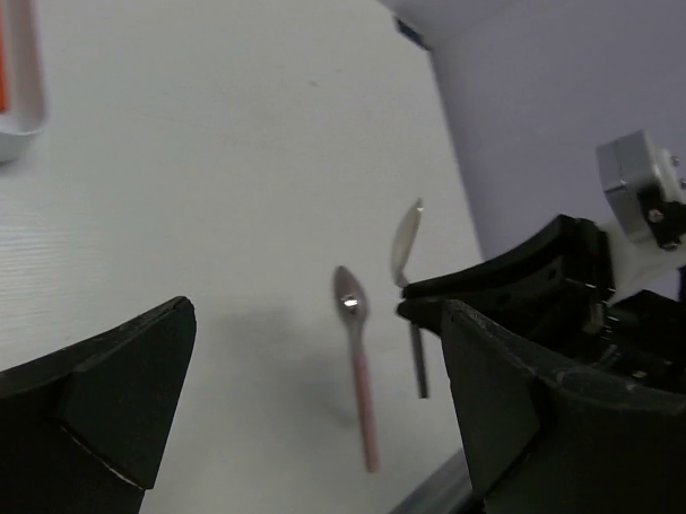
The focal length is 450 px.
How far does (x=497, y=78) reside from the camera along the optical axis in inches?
32.89

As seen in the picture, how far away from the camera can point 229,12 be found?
0.44 metres

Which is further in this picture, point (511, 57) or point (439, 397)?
point (511, 57)

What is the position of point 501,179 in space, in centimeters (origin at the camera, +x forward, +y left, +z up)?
(83.7, -29.6, 14.6)

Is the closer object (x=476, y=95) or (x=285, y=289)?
(x=285, y=289)

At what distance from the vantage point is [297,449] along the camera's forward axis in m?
0.38

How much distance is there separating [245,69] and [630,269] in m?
0.38

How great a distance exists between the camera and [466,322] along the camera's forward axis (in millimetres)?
122

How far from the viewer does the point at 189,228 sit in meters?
0.35

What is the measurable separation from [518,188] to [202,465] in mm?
716

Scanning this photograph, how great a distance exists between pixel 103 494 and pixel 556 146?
84.4cm

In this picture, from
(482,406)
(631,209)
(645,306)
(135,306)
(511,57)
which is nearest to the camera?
(482,406)

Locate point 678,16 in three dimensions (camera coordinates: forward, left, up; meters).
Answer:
(0.674, -0.503, 0.361)

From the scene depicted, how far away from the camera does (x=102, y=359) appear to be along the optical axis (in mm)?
90

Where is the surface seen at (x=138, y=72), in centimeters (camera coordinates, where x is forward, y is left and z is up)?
(34.3, 16.1, 14.5)

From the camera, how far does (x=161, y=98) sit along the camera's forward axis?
353 mm

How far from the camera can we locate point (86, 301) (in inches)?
10.77

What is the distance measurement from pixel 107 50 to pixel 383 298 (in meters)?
0.37

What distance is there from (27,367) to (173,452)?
0.24 metres

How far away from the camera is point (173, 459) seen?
293 millimetres

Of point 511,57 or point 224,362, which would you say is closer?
point 224,362

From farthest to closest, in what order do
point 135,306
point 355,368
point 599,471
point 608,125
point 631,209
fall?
point 608,125 > point 355,368 > point 135,306 > point 631,209 > point 599,471
